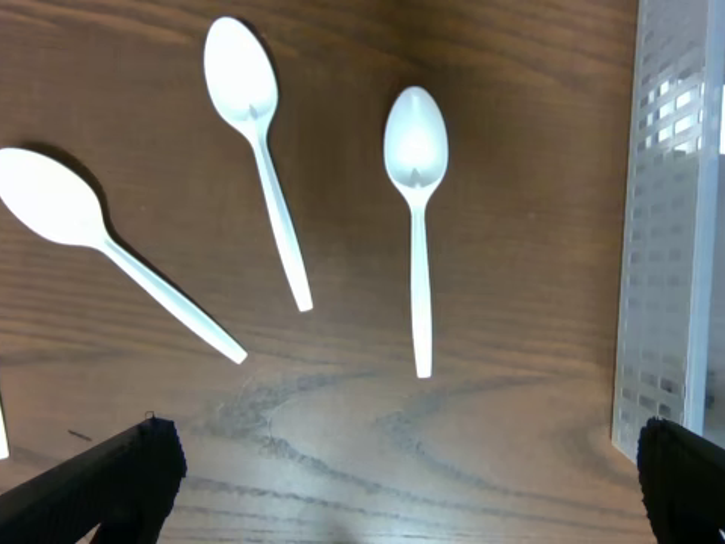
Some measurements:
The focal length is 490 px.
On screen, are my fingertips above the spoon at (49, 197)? No.
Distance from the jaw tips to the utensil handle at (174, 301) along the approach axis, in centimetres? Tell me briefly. Around 17.3 cm to go.
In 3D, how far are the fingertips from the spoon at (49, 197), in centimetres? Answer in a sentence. The spoon at (49, 197) is 27.2 cm away.
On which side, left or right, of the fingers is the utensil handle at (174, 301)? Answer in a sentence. It's left for the utensil handle at (174, 301).
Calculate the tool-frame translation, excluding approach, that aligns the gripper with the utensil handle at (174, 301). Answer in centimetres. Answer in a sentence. It's 13.1 cm to the left and 6.6 cm down.
